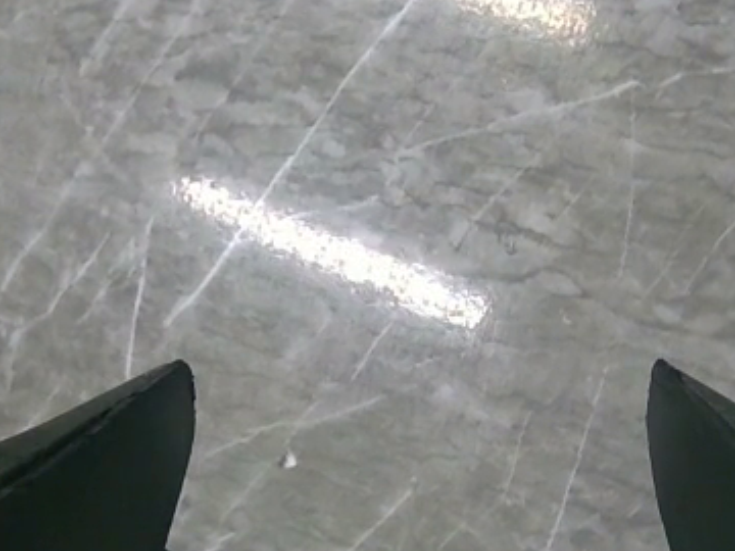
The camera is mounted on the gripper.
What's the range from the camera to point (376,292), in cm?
32.2

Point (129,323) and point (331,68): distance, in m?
0.152

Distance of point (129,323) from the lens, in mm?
378

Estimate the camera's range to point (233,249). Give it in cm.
34.8

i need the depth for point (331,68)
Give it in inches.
12.6

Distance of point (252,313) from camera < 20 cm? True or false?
False

